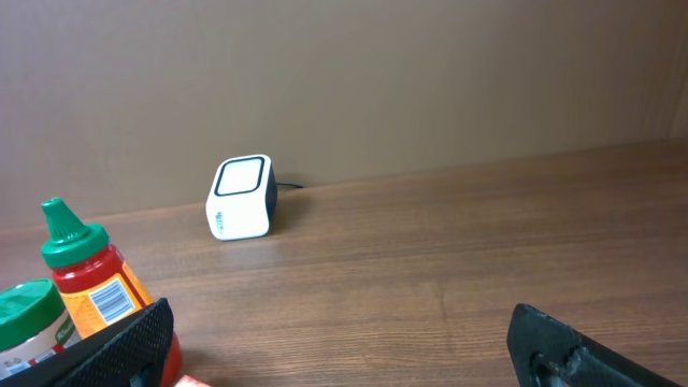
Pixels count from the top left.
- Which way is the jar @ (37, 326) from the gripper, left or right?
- Left
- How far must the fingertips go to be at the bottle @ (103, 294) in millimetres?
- 240 mm
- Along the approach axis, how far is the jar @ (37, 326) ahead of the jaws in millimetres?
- 143 mm
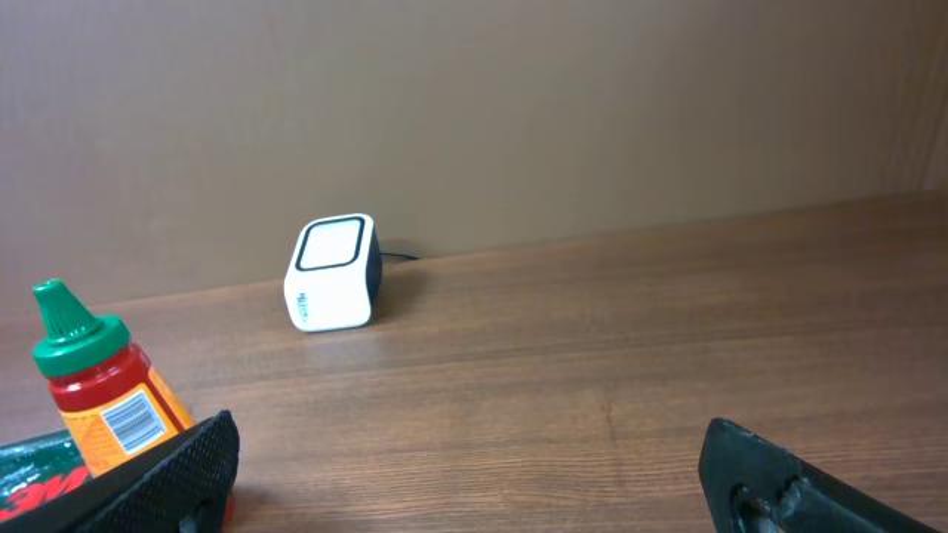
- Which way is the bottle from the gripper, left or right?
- Left
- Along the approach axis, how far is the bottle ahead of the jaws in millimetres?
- 123 mm
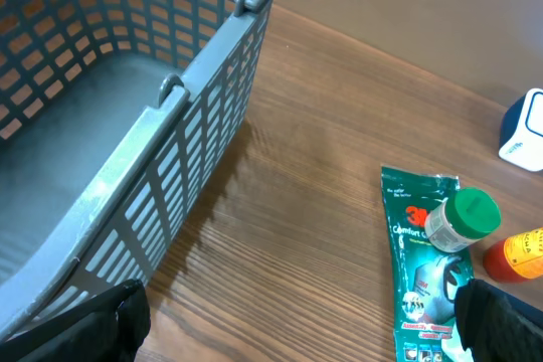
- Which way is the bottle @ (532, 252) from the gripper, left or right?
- Right
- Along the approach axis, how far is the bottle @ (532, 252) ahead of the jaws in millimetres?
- 261 mm
